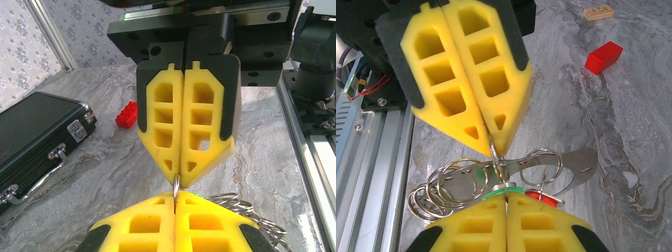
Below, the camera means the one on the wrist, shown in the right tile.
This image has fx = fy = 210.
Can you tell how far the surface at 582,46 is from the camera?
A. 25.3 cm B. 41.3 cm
B. 41.3 cm
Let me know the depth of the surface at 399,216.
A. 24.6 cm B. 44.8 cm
A. 24.6 cm
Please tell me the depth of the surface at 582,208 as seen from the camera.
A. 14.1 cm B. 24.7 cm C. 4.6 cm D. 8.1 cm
B. 24.7 cm
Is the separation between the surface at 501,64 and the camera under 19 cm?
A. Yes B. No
A. Yes
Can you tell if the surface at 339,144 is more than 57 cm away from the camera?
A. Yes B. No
B. No
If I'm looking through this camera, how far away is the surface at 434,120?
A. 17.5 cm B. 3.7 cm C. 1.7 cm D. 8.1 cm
D. 8.1 cm
